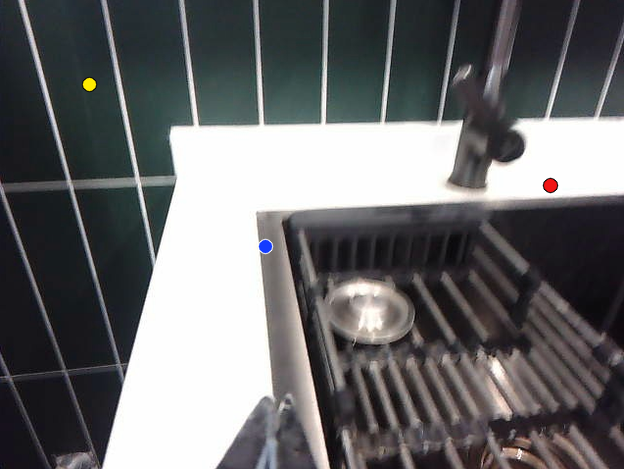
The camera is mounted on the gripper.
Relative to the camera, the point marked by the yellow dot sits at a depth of 490mm.
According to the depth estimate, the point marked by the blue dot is 400mm from the camera.
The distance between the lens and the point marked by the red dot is 556mm.
